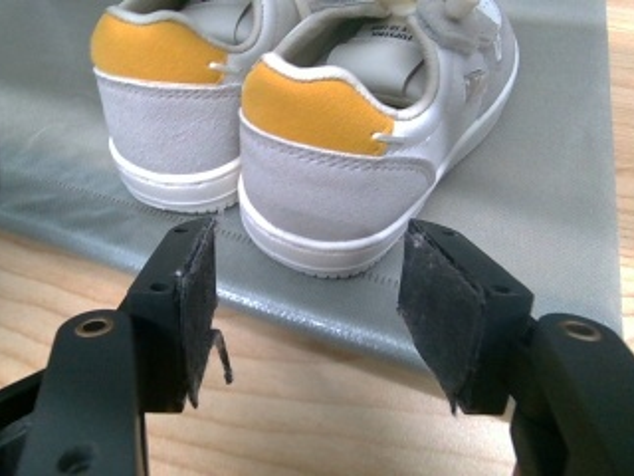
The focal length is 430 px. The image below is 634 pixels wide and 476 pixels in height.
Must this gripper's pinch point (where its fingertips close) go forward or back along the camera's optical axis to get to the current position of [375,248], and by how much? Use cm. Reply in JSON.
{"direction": "forward", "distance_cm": 2.6}

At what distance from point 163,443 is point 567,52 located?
24.1cm

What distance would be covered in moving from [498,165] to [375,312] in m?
0.084

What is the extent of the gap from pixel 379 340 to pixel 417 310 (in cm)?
3.9

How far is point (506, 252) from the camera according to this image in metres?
0.157

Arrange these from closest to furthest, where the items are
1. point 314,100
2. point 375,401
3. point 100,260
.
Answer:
point 314,100 < point 375,401 < point 100,260

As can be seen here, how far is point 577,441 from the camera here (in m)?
0.058

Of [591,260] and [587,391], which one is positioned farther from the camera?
[591,260]

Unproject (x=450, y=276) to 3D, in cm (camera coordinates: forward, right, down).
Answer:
(8.4, 2.5, 0.7)

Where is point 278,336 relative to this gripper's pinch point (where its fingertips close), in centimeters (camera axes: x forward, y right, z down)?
(2.7, -1.0, 2.5)

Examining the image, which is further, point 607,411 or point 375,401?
point 375,401

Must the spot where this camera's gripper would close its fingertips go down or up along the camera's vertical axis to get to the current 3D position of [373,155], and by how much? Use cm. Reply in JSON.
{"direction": "up", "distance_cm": 2.8}

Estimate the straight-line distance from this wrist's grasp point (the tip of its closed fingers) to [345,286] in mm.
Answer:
37

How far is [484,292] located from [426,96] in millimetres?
64

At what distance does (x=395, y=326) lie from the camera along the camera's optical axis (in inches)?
5.41

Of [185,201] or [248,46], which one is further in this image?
[185,201]

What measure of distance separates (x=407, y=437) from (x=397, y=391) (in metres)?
0.013

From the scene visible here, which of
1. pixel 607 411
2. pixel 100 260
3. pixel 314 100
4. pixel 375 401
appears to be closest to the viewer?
pixel 607 411

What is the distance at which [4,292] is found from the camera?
0.474 feet

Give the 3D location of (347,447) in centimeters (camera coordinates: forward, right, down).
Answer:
(12.3, 0.8, 5.9)

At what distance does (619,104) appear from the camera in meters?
0.201

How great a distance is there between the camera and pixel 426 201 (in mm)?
168

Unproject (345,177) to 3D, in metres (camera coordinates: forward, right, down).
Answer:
(0.116, 0.007, -0.016)

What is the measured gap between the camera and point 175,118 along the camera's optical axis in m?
0.132

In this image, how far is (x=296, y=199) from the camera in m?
0.124

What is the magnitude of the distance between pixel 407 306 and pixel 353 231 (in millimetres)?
33

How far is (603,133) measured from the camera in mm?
189
